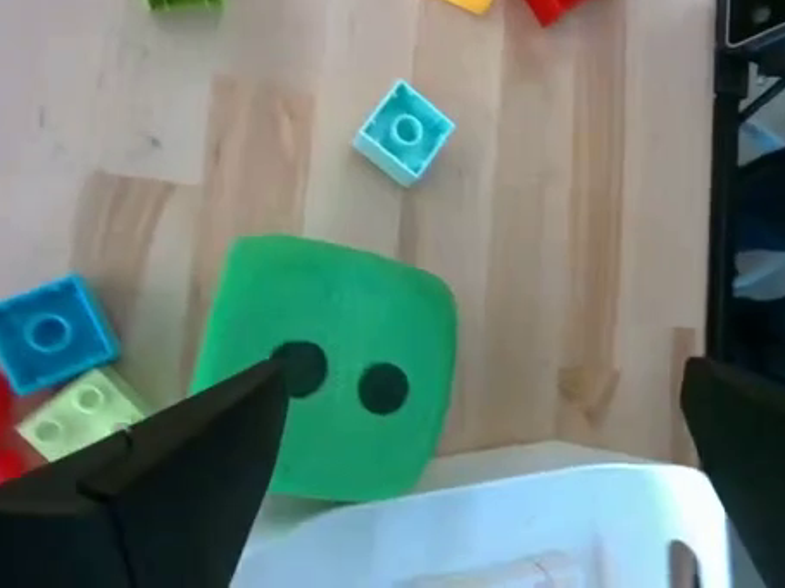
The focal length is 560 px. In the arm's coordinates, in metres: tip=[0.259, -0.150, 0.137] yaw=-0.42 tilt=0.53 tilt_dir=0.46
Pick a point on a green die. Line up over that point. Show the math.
Green die: pixel (328, 309)
Where the gripper would land: (391, 354)
Gap right in the picture ≈ -0.020 m
Gap up in the picture ≈ 0.014 m
Picture right, in the arm's axes = (cos(yaw), sin(yaw)) = (cos(-0.42), sin(-0.42)) = (0.913, -0.408)
Picture up, in the arm's axes = (-sin(yaw), cos(yaw)) = (0.408, 0.913)
Move = gap right · picture right + gap up · picture up = -0.020 · (0.913, -0.408) + 0.014 · (0.408, 0.913) = (-0.013, 0.021) m
New position = tip + move = (0.259, -0.150) + (-0.013, 0.021) = (0.246, -0.129) m
Distance to move = √((-0.013)² + 0.021²) = 0.025 m
Already lined up (within 0.02 m)? 0.025 ≥ 0.02, so no
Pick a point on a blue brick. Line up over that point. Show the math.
Blue brick: pixel (49, 331)
Where the gripper would land: (391, 354)
Gap right in the picture ≈ -0.108 m
Gap up in the picture ≈ 0.007 m
Picture right, in the arm's axes = (cos(yaw), sin(yaw)) = (cos(-0.42), sin(-0.42)) = (0.913, -0.408)
Picture up, in the arm's axes = (-sin(yaw), cos(yaw)) = (0.408, 0.913)
Move = gap right · picture right + gap up · picture up = -0.108 · (0.913, -0.408) + 0.007 · (0.408, 0.913) = (-0.096, 0.050) m
New position = tip + move = (0.259, -0.150) + (-0.096, 0.050) = (0.163, -0.100) m
Distance to move = √((-0.096)² + 0.050²) = 0.108 m
Already lined up (within 0.02 m)? 0.108 ≥ 0.02, so no
